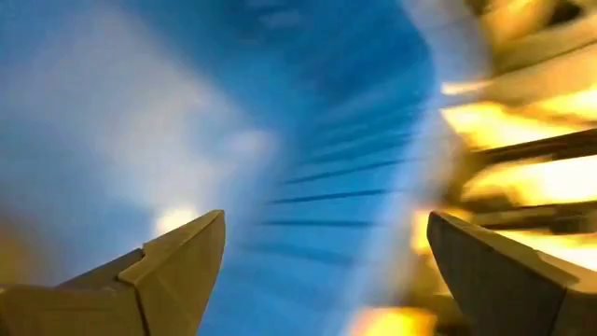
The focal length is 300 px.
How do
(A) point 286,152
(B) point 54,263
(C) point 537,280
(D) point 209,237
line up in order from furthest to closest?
(A) point 286,152, (B) point 54,263, (D) point 209,237, (C) point 537,280

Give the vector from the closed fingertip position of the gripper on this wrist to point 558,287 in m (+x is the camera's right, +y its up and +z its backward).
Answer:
(0.040, -0.004, 0.051)

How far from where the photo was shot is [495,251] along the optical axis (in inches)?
2.91

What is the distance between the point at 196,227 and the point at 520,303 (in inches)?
3.31

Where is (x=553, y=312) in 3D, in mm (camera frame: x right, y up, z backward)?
(51, -28, -60)

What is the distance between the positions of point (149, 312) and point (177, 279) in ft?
0.037

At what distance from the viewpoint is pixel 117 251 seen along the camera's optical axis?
31.8cm

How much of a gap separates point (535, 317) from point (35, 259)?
0.366m

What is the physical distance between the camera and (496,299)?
75mm

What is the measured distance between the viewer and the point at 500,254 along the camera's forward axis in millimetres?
73

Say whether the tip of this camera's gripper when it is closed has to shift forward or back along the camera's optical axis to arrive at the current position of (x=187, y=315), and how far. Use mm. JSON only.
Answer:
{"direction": "back", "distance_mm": 31}

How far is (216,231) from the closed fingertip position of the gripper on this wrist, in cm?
3.9

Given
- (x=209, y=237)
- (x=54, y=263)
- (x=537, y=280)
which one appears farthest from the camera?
(x=54, y=263)

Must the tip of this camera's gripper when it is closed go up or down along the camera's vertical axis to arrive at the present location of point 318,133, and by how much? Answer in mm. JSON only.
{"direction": "up", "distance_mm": 67}

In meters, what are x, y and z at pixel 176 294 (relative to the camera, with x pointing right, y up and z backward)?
(-0.030, -0.030, -0.073)

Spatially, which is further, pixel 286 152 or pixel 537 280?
pixel 286 152

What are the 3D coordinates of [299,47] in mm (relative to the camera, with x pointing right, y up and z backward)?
(-2, 149, -364)

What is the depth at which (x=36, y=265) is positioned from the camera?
0.275 meters

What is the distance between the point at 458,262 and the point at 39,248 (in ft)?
1.146

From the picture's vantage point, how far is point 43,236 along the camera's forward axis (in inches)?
11.09

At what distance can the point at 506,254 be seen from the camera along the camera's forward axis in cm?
7.2

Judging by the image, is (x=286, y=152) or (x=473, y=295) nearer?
(x=473, y=295)

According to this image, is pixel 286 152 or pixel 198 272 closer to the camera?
pixel 198 272

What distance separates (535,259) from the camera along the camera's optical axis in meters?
0.069

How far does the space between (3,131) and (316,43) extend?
1.067ft

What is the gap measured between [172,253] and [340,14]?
0.312 meters

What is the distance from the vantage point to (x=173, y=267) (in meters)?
0.071
